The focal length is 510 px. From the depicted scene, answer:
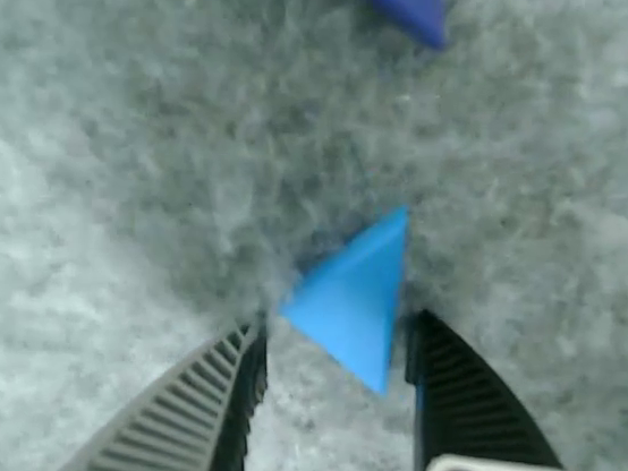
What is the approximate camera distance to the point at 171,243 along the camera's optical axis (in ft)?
0.37

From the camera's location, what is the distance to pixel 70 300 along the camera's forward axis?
119mm

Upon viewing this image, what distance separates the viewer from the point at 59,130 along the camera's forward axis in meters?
0.10

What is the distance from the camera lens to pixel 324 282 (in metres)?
0.11

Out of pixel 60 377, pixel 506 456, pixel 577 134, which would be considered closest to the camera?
pixel 506 456

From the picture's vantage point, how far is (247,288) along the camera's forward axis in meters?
0.12

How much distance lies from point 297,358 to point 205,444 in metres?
0.05

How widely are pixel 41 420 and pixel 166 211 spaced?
0.230ft

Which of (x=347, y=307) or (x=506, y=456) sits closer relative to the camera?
(x=506, y=456)

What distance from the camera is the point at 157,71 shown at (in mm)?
99

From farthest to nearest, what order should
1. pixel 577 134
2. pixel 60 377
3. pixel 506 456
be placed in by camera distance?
pixel 60 377 > pixel 577 134 > pixel 506 456

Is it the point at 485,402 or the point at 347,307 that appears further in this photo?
the point at 347,307

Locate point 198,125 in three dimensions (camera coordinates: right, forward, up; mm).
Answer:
(-23, 103, 22)

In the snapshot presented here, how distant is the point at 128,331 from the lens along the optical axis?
0.12 m

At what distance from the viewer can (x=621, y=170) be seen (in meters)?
0.11

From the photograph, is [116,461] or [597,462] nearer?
[116,461]

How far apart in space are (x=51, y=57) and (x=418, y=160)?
0.07 meters

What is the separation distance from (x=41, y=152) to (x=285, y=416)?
8.5 centimetres

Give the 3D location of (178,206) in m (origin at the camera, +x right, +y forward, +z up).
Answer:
(-0.029, 0.110, 0.006)

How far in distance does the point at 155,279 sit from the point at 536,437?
0.08m

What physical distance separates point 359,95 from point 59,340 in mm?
90

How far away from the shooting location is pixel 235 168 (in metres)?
0.11

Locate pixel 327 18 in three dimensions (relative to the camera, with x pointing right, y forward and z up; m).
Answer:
(0.002, 0.095, 0.040)
